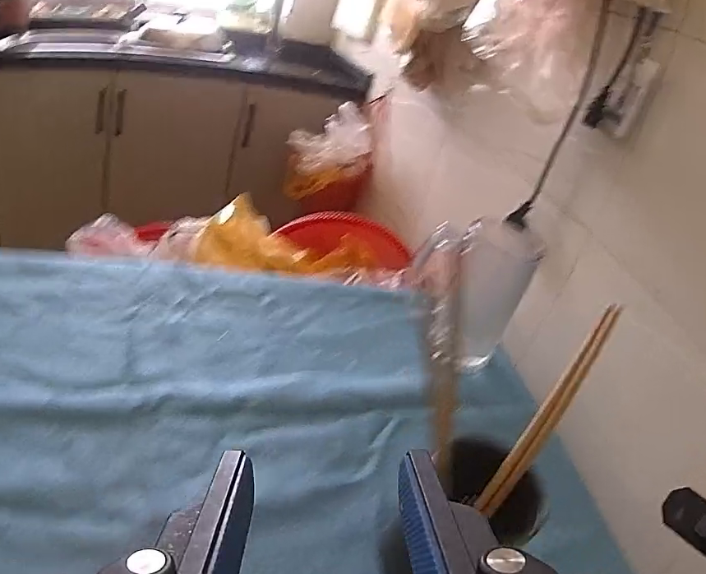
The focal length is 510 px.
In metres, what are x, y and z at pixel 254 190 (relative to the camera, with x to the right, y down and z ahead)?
(-0.291, -0.292, 1.477)

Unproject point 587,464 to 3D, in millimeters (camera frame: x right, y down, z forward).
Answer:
(307, 222, 577)

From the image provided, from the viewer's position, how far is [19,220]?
1.296 metres

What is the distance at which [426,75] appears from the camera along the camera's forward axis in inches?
39.90

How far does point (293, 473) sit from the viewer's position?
36.4 cm

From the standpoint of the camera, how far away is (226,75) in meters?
1.270

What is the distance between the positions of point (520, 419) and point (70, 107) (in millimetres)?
1329

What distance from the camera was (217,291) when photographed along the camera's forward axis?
0.528 m

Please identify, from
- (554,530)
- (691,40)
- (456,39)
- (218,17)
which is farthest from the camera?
(218,17)

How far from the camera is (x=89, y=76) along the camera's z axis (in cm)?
114.7

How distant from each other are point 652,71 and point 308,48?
56.99 inches

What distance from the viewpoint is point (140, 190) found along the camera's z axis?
1.375 metres

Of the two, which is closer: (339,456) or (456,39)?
(339,456)

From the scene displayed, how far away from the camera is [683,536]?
156mm

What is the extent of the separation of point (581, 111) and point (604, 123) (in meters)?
0.048

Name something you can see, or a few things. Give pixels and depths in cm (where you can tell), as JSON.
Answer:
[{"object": "blue cloth", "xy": [69, 395], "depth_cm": 35.3}, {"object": "black holder cup", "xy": [513, 502], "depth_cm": 29.7}, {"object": "clear glass", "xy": [496, 297]}, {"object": "dark counter", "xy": [135, 58], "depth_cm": 116.7}, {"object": "wooden-handled utensil", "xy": [443, 379]}]

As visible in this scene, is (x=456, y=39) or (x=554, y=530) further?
(x=456, y=39)

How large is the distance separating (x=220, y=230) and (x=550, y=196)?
0.529 meters
